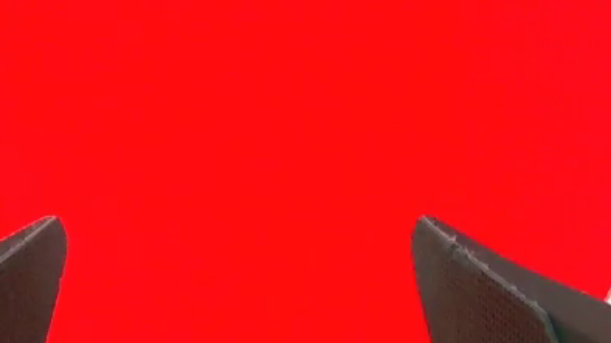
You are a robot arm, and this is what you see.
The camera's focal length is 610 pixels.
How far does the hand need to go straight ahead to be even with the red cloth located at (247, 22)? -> 19.2 centimeters
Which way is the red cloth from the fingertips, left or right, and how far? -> right 0.3 centimeters
